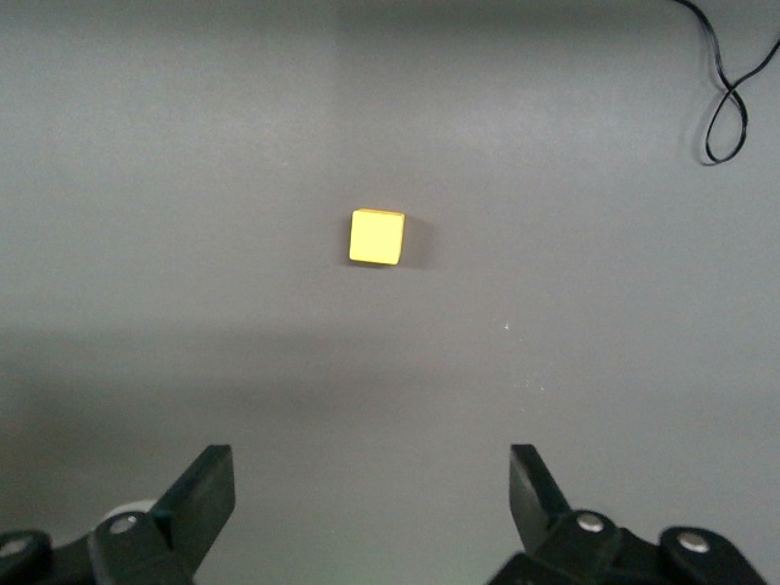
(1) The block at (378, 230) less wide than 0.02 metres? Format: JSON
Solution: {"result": false}
